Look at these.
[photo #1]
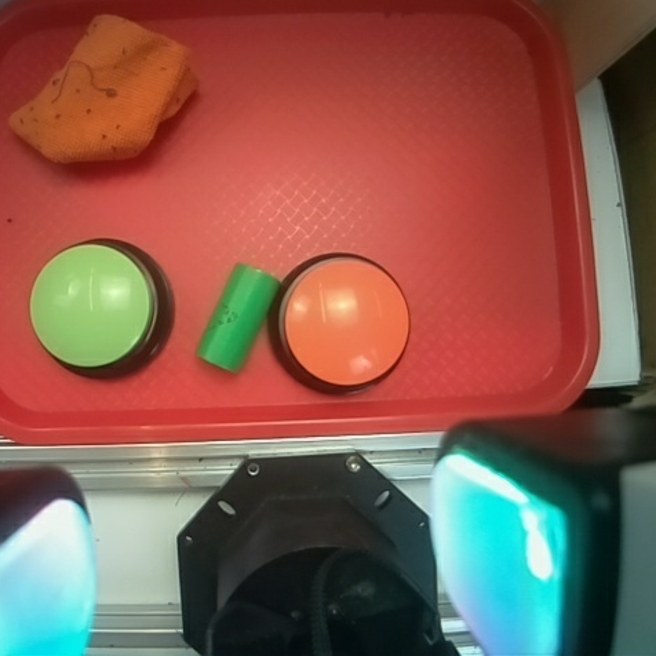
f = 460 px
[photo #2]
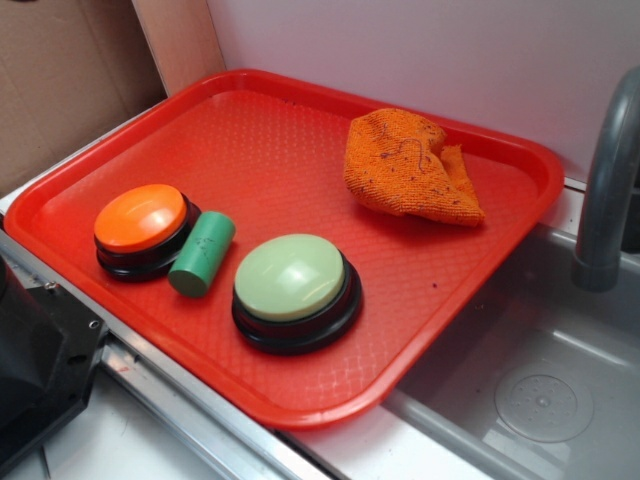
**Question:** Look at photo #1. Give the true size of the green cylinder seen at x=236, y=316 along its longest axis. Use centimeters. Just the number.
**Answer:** 6.0

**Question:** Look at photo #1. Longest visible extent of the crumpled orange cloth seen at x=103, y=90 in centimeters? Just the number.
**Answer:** 10.0

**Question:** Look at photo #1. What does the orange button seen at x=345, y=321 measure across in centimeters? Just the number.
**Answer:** 7.3

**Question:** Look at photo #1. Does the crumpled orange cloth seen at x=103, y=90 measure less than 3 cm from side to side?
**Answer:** no

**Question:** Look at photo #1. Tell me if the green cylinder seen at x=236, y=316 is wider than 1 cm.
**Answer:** yes

